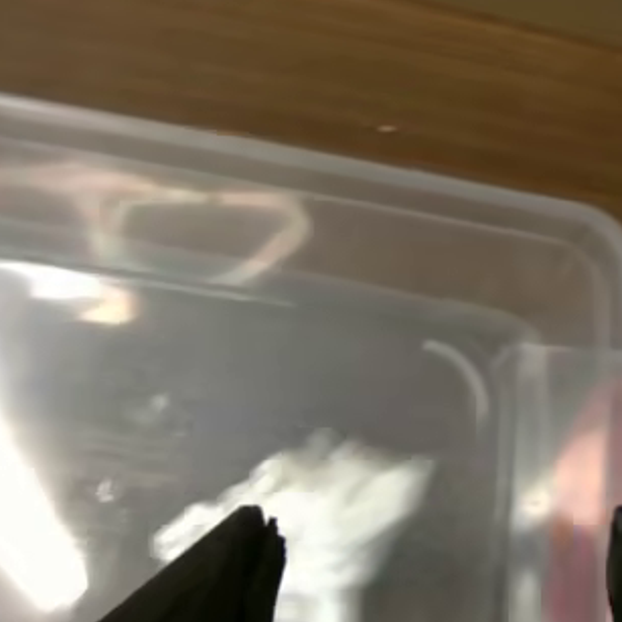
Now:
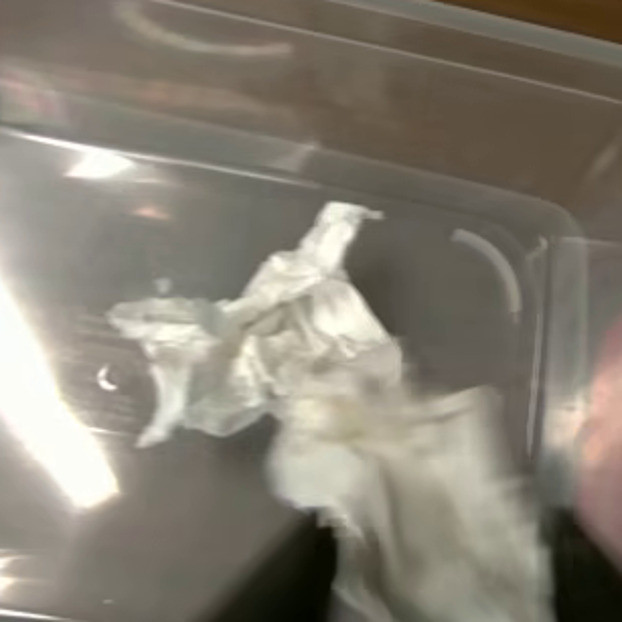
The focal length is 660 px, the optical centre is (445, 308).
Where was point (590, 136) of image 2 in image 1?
[538, 264]
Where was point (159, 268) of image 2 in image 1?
[154, 384]
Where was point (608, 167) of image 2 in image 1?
[556, 288]
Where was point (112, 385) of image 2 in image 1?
[112, 497]
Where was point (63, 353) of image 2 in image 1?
[65, 468]
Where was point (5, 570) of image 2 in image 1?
out of view
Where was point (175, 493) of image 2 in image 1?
hidden
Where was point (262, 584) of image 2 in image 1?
on the gripper
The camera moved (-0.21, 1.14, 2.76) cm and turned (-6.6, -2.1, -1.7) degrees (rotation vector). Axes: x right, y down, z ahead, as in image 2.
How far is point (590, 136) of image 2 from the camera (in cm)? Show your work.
Match in image 1: (538, 264)
Lens distortion: small
Corrected for the turn = (538, 264) rotated by (6.6, 2.1, 1.7) degrees = (567, 189)
Disparity in y = 189 − 136 = 53 px
Pixels from centre = 189 − 308 = -119 px
Depth = (focal length × move down − pixels from centre × move ahead) / disparity = (660 × 1.14 − (-119) × 2.76) / 53 = (752.4 − (-328.44)) / 53 = 1080.84 / 53 = 20.4 cm
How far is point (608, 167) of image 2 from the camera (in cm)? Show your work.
Match in image 1: (556, 288)
Lens distortion: small
Corrected for the turn = (556, 288) rotated by (6.6, 2.1, 1.7) degrees = (584, 215)
Disparity in y = 215 − 167 = 48 px
Pixels from centre = 215 − 308 = -93 px
Depth = (focal length × move down − pixels from centre × move ahead) / disparity = (660 × 1.14 − (-93) × 2.76) / 48 = (752.4 − (-256.68)) / 48 = 1009.08 / 48 = 21.0 cm
